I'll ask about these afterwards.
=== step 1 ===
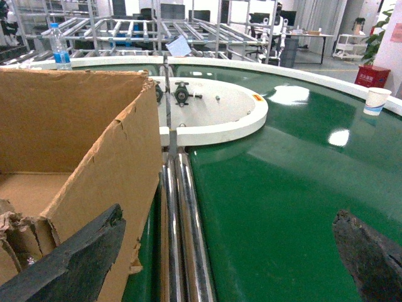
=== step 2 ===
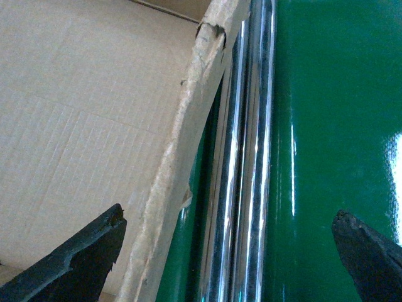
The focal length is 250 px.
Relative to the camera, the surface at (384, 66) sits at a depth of 33.4 cm.
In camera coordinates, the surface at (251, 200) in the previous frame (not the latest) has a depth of 46.4 cm.
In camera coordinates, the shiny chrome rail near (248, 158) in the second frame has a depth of 28.5 cm.
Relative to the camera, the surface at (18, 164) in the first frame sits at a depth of 46.7 cm.
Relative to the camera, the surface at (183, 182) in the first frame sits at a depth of 50.7 cm.
